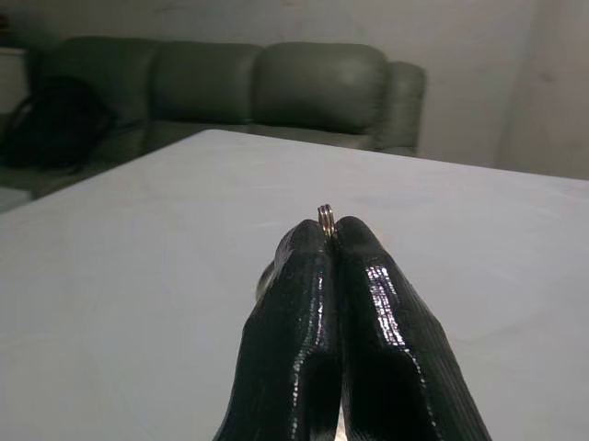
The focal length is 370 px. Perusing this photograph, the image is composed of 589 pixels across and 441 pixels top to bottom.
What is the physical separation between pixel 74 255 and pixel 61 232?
56 mm

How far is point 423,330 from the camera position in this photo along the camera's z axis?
0.062m

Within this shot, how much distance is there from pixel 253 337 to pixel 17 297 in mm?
293

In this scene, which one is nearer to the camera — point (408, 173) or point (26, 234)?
point (26, 234)

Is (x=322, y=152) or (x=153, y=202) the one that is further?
(x=322, y=152)

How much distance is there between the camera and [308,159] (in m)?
0.811

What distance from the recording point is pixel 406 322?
0.204ft

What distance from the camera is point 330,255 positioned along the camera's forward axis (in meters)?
0.080

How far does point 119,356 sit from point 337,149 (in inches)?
28.04

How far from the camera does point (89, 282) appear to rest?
0.973ft

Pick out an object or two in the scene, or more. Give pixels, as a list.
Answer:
- key ring (325, 214)

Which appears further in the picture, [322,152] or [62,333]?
[322,152]

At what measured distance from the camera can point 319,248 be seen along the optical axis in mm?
79

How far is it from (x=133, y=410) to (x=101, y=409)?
0.055ft

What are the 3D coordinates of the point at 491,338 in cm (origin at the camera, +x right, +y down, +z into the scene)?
(14.0, 8.7, 26.3)

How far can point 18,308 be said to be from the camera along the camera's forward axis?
26.3 centimetres

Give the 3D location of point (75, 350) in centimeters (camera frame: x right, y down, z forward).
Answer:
(-13.5, 8.4, 23.0)

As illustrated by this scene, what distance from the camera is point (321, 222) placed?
0.344 ft
